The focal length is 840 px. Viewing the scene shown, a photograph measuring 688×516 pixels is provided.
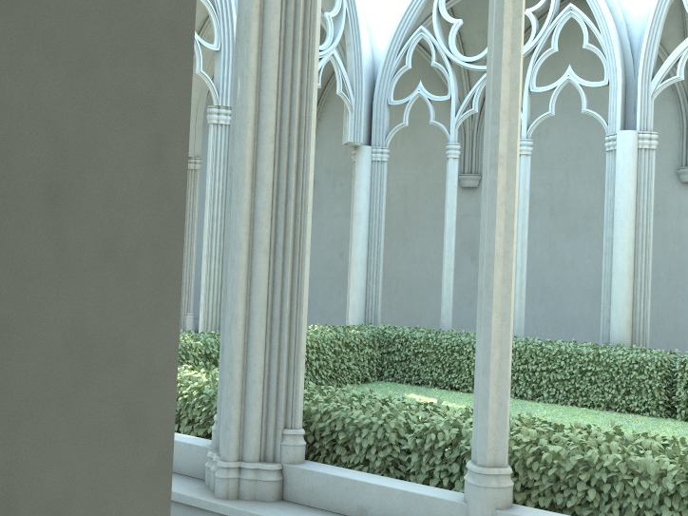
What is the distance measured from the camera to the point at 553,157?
58.0 ft

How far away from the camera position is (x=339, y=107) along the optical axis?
20.8 metres

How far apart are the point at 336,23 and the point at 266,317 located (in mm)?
9826

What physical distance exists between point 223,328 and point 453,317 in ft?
44.5

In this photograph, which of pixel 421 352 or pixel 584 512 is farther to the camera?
pixel 421 352

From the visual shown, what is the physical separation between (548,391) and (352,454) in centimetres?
718

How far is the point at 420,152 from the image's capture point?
19.4m

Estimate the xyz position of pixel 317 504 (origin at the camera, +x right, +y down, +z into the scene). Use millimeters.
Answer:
(-163, 1520, 5234)

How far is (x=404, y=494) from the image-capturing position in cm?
490

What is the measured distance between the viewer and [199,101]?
1762 centimetres

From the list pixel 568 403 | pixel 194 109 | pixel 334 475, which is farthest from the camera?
pixel 194 109

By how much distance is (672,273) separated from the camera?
16.3m

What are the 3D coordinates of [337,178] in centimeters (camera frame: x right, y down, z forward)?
(-15, -197, 2072)

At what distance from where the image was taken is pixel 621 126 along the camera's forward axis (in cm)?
1268

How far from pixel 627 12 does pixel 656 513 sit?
1041 cm

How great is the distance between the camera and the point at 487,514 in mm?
4587

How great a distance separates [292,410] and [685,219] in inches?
506

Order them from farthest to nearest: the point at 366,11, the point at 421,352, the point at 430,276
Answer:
1. the point at 430,276
2. the point at 366,11
3. the point at 421,352

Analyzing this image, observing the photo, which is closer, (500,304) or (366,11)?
(500,304)

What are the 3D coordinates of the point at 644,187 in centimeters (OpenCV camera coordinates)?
(441, -103, 1248)

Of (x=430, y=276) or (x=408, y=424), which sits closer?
(x=408, y=424)

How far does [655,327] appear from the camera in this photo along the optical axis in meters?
16.4

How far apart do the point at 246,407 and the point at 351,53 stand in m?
10.2
